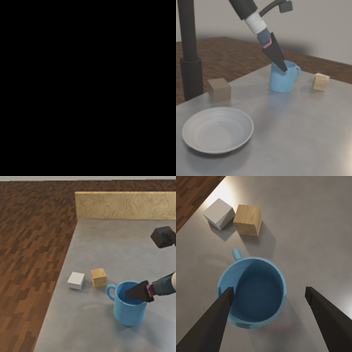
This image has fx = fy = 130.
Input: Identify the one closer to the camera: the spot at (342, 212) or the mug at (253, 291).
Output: the mug at (253, 291)
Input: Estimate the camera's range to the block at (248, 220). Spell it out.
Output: ten inches
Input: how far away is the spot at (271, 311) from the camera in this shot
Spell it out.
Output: nine inches
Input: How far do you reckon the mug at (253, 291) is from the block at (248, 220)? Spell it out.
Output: five inches
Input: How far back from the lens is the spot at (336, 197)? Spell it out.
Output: twelve inches
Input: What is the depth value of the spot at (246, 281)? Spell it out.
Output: ten inches
